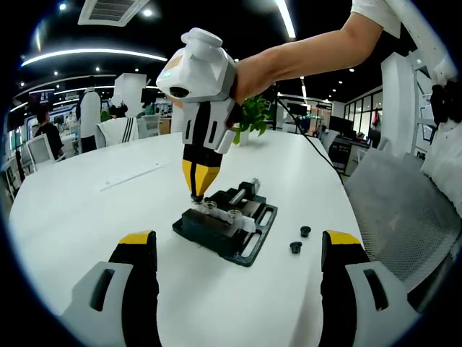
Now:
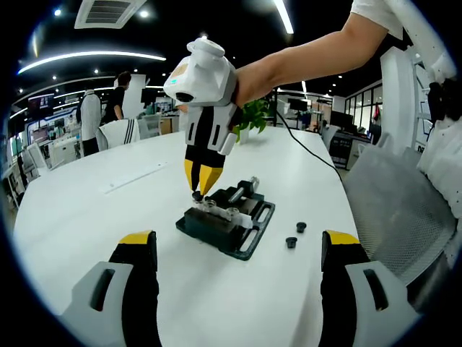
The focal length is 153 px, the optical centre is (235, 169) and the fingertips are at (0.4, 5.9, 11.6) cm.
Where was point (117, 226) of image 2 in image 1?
[113, 225]
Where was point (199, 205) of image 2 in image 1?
[198, 206]
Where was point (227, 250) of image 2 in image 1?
[227, 255]
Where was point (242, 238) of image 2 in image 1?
[243, 242]
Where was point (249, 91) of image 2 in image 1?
[248, 85]
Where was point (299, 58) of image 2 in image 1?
[298, 53]
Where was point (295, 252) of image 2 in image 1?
[299, 257]
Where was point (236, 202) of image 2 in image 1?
[237, 204]
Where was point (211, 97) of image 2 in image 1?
[208, 91]
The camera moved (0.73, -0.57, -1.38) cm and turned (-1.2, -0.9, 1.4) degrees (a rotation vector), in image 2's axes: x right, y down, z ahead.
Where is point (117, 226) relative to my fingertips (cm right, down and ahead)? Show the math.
In image 1: (113, 225)
Lens distortion: too large to triangulate
Depth ≈ 21.5 cm
Right of the camera ≈ -23.0 cm
Down from the camera ≈ 11.2 cm
Offset = (right, down, depth) - fingertips = (-23.0, 11.2, 21.5) - (0.4, 5.9, 11.6) = (-23.4, 5.3, 9.9) cm
Would closing now pinch that exact spot? no
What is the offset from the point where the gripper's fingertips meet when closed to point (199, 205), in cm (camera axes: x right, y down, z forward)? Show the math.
In image 1: (198, 206)
Lens distortion: small
Without the rotation = (198, 206) rotated by (1.2, 0.9, -1.4) degrees = (202, 203)
Parallax in x = 202 - 199 = 3 px, too small to triangulate
Depth ≈ 22.9 cm
Right of the camera ≈ -5.6 cm
Down from the camera ≈ 5.7 cm
Offset = (right, down, depth) - fingertips = (-5.6, 5.7, 22.9) - (0.4, 5.9, 11.6) = (-6.0, -0.2, 11.3) cm
Would closing now pinch that exact spot? no
